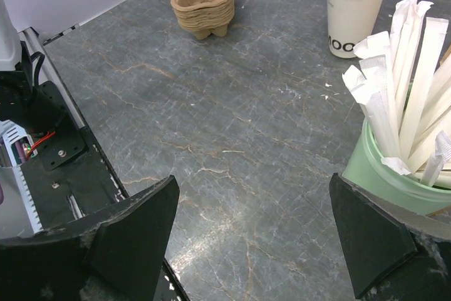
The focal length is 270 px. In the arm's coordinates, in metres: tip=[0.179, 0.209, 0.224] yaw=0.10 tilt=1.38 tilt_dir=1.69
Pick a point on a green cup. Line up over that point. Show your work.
Green cup: pixel (424, 200)
Going straight down, the gripper lands at: (275, 245)
Offset right in the image ≈ 0.127 m
Offset up in the image ≈ 0.010 m
Image right, in the arm's axes = (cos(yaw), sin(yaw)) = (cos(0.10), sin(0.10)) = (0.995, 0.100)
Image up, in the arm's axes = (-sin(yaw), cos(yaw)) = (-0.100, 0.995)
Move = offset right * image right + offset up * image up = 0.127 * (0.995, 0.100) + 0.010 * (-0.100, 0.995) = (0.125, 0.023) m
New position = tip + move = (0.179, 0.209) + (0.125, 0.023) = (0.304, 0.232) m
Distance to move = sqrt(0.125^2 + 0.023^2) = 0.127 m
Lined up to begin with (within 0.02 m)? 0.127 >= 0.02, so no
